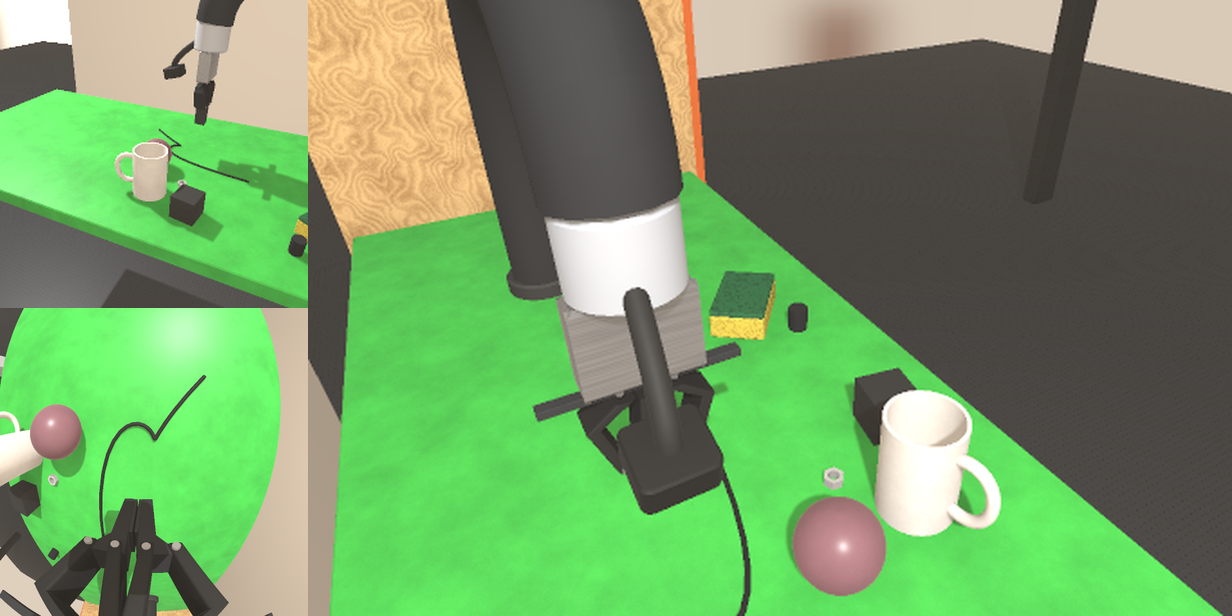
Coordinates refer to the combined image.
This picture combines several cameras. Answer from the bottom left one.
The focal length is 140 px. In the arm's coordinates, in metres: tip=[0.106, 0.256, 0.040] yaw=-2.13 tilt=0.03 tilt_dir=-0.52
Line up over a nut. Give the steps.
Nut: pixel (51, 479)
Going straight down, the gripper lands at: (144, 474)
Offset right in the image ≈ -0.155 m
Offset up in the image ≈ -0.014 m
Image right, in the arm's axes = (cos(yaw), sin(yaw)) = (cos(-2.13), sin(-2.13)) = (-0.531, -0.848)
Image up, in the arm's axes = (-sin(yaw), cos(yaw)) = (0.848, -0.531)
Move = offset right · image right + offset up · image up = -0.155 · (-0.531, -0.848) + (-0.014) · (0.848, -0.531) = (0.070, 0.139) m
New position = tip + move = (0.106, 0.256) + (0.070, 0.139) = (0.176, 0.395) m
Distance to move = √(0.070² + 0.139²) = 0.156 m
Lined up to begin with (within 0.02 m)? 0.156 ≥ 0.02, so no
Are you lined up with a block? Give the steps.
Block: pixel (24, 497)
Going straight down, the gripper lands at: (144, 474)
Offset right in the image ≈ -0.206 m
Offset up in the image ≈ -0.039 m
Image right, in the arm's axes = (cos(yaw), sin(yaw)) = (cos(-2.13), sin(-2.13)) = (-0.531, -0.848)
Image up, in the arm's axes = (-sin(yaw), cos(yaw)) = (0.848, -0.531)
Move = offset right · image right + offset up · image up = -0.206 · (-0.531, -0.848) + (-0.039) · (0.848, -0.531) = (0.076, 0.195) m
New position = tip + move = (0.106, 0.256) + (0.076, 0.195) = (0.182, 0.451) m
Distance to move = √(0.076² + 0.195²) = 0.209 m
Lined up (within 0.02 m)? 0.209 ≥ 0.02, so no
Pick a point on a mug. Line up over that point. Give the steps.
Mug: pixel (7, 453)
Going straight down, the gripper lands at: (144, 474)
Offset right in the image ≈ -0.165 m
Offset up in the image ≈ 0.047 m
Image right, in the arm's axes = (cos(yaw), sin(yaw)) = (cos(-2.13), sin(-2.13)) = (-0.531, -0.848)
Image up, in the arm's axes = (-sin(yaw), cos(yaw)) = (0.848, -0.531)
Move = offset right · image right + offset up · image up = -0.165 · (-0.531, -0.848) + 0.047 · (0.848, -0.531) = (0.127, 0.115) m
New position = tip + move = (0.106, 0.256) + (0.127, 0.115) = (0.233, 0.371) m
Distance to move = √(0.127² + 0.115²) = 0.171 m
Lined up to begin with (within 0.02 m)? 0.171 ≥ 0.02, so no
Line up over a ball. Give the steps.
Ball: pixel (55, 432)
Going straight down, the gripper lands at: (144, 474)
Offset right in the image ≈ -0.084 m
Offset up in the image ≈ 0.064 m
Image right, in the arm's axes = (cos(yaw), sin(yaw)) = (cos(-2.13), sin(-2.13)) = (-0.531, -0.848)
Image up, in the arm's axes = (-sin(yaw), cos(yaw)) = (0.848, -0.531)
Move = offset right · image right + offset up · image up = -0.084 · (-0.531, -0.848) + 0.064 · (0.848, -0.531) = (0.099, 0.037) m
New position = tip + move = (0.106, 0.256) + (0.099, 0.037) = (0.205, 0.293) m
Distance to move = √(0.099² + 0.037²) = 0.106 m
Lined up to begin with (within 0.02 m)? 0.106 ≥ 0.02, so no
